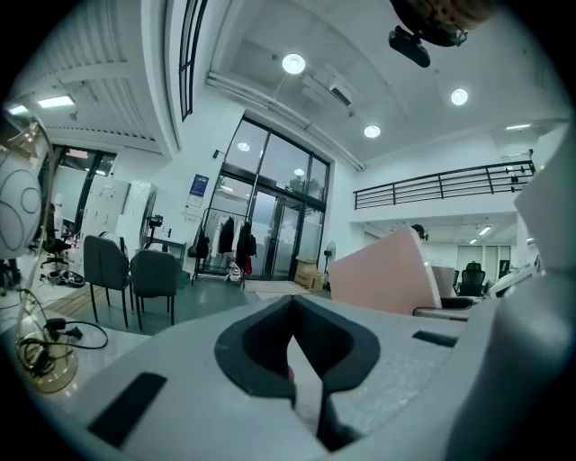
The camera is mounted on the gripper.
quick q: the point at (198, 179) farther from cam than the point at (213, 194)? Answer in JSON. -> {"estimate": false}
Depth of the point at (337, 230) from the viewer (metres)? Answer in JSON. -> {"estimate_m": 4.68}
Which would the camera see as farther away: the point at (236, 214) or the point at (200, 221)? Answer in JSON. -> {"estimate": "point at (236, 214)"}
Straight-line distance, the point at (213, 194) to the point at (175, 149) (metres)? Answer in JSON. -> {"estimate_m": 1.28}
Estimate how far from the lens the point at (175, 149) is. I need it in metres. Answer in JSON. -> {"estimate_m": 2.09}
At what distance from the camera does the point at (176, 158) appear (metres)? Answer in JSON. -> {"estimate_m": 2.20}
